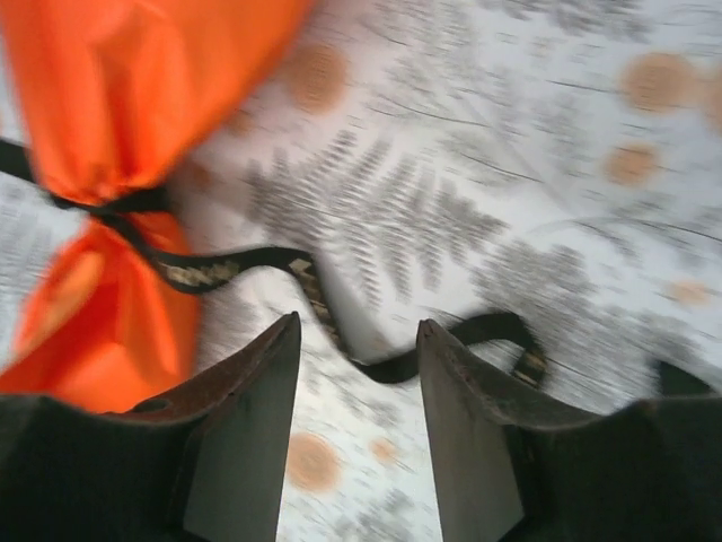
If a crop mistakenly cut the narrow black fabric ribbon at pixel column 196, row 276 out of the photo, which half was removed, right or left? Left
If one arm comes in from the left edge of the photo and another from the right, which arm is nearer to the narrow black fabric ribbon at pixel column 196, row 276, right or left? Left
